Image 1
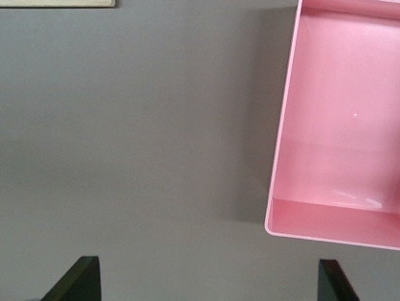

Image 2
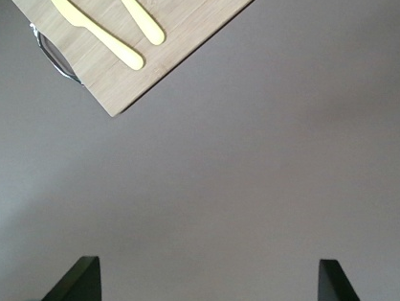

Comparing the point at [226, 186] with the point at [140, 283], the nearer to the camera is the point at [226, 186].
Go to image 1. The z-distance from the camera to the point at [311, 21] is 511mm.
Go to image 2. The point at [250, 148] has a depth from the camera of 529mm.
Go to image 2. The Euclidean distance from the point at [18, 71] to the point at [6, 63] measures 22mm.
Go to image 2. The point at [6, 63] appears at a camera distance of 581mm.
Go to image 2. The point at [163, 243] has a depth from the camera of 628mm.
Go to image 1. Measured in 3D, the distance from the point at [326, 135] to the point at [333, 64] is 108mm.
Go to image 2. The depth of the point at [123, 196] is 616mm.
